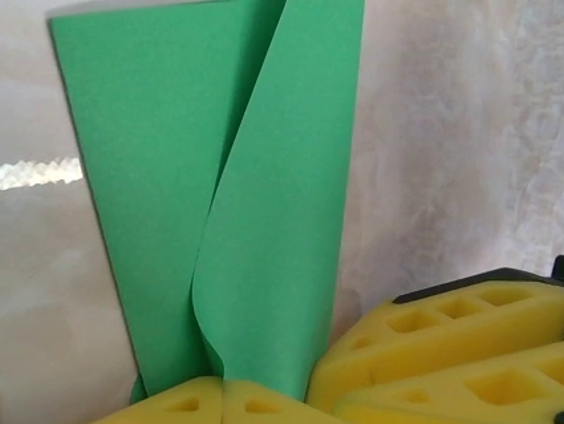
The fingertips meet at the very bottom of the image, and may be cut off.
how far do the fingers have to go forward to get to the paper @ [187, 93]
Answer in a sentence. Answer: The paper @ [187, 93] lies ahead of the gripper tips, along the gripper axis, by 1.6 centimeters.
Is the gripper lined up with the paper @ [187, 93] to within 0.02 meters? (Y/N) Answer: N
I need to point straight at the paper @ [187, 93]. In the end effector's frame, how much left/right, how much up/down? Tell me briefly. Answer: Move 0.6 centimeters left and 5.2 centimeters up.
